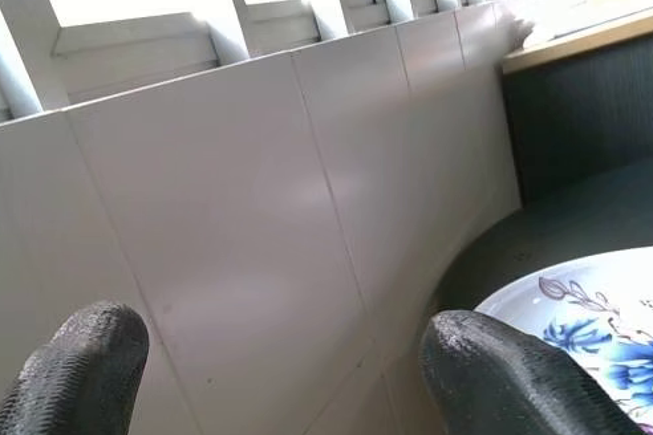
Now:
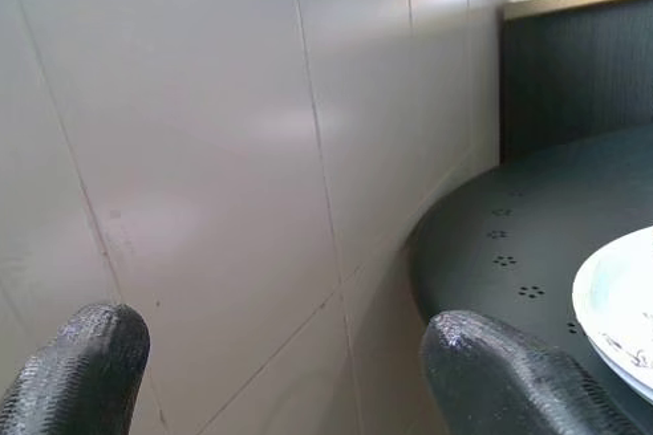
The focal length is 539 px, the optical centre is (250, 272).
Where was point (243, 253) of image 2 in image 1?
[278, 322]
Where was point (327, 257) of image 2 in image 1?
[358, 317]
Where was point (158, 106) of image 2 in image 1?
[191, 201]
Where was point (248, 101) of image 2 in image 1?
[269, 184]
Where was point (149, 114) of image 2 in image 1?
[184, 208]
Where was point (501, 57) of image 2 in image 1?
[505, 108]
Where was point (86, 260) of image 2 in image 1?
hidden
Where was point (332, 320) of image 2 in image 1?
[370, 377]
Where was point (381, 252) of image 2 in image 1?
[411, 306]
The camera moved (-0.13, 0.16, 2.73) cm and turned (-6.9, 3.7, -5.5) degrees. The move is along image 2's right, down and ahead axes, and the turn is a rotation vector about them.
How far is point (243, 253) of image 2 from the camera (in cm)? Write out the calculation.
Same point in image 1: (278, 322)
Lens distortion: small
Corrected for the turn = (278, 322) rotated by (6.9, -3.7, 5.5) degrees = (241, 258)
Shift in y = 258 − 253 = 5 px, too small to triangulate
Depth by eye ≈ 32.2 cm
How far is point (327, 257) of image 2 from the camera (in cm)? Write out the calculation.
Same point in image 1: (358, 317)
Lens distortion: small
Corrected for the turn = (358, 317) rotated by (6.9, -3.7, 5.5) degrees = (320, 260)
Shift in x = 320 − 327 = -7 px, too small to triangulate
Depth by eye ≈ 40.8 cm
